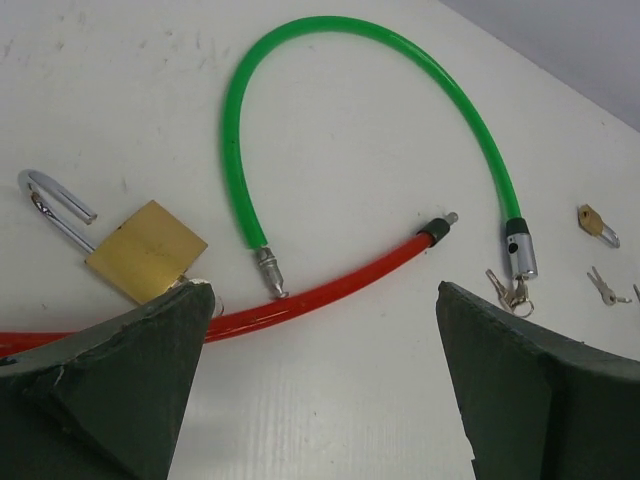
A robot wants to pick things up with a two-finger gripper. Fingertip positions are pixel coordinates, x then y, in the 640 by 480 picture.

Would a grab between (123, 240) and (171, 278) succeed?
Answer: No

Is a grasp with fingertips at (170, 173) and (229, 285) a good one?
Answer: No

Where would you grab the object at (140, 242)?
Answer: [[102, 219], [194, 294]]

